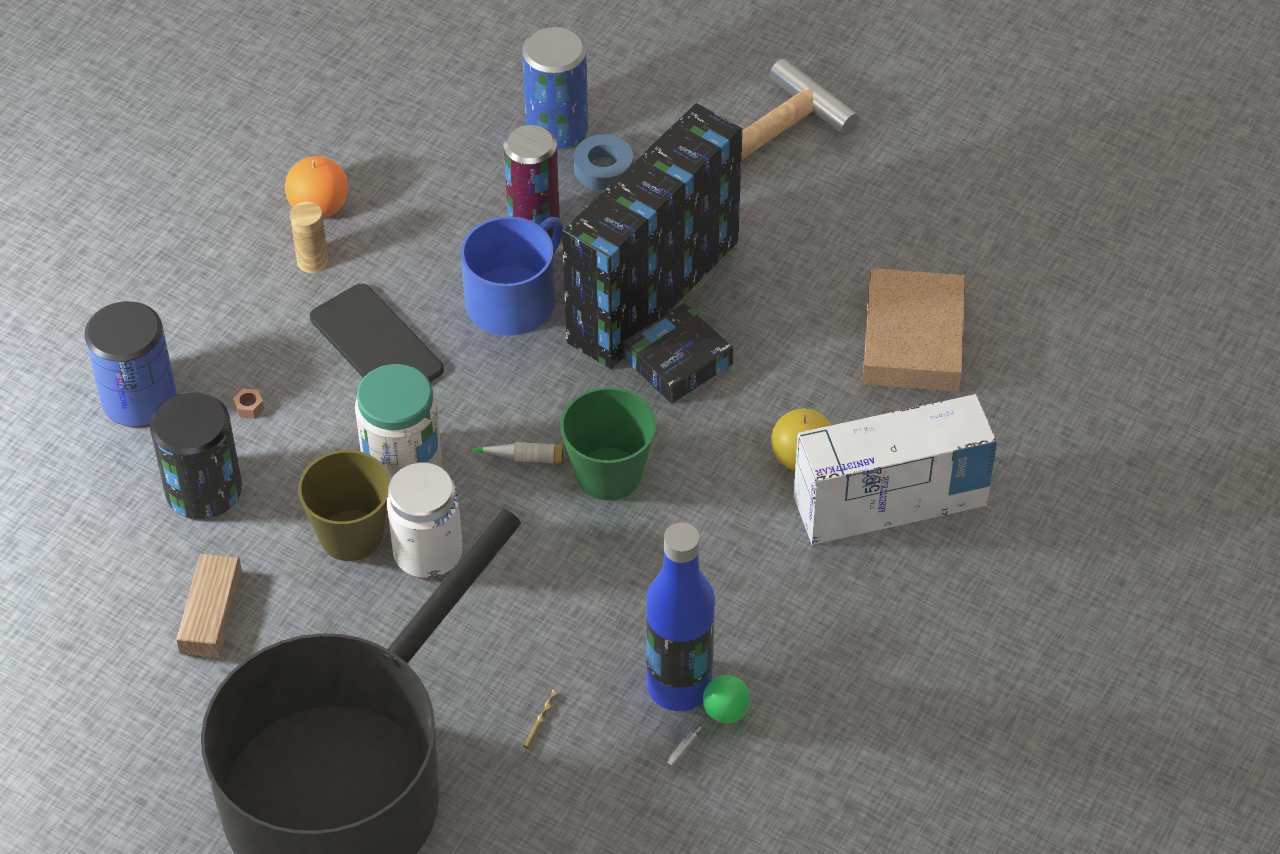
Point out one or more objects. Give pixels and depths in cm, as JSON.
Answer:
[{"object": "cup", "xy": [608, 440], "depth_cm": 275.3}, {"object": "cylinder", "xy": [309, 237], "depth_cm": 285.8}]

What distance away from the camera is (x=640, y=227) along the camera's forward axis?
271.1cm

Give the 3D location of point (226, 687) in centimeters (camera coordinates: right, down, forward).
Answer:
(-35.9, 22.6, 247.1)

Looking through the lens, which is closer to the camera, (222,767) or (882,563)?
(222,767)

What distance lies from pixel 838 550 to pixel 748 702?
208 millimetres

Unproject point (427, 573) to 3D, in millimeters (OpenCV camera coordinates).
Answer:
(-198, 137, 2659)

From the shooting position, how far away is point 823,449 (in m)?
2.63

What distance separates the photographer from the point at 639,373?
281.9cm

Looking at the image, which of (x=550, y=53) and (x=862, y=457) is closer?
(x=862, y=457)

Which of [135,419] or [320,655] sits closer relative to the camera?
[320,655]

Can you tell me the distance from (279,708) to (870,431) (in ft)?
1.97

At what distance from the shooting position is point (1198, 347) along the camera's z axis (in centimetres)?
283.9

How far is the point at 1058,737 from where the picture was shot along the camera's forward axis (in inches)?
100.93

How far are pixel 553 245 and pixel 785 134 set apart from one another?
30.2cm

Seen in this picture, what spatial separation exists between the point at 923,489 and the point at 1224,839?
427 mm

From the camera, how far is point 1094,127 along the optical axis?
3.02m

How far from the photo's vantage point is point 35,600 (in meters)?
2.66

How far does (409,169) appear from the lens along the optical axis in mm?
2988
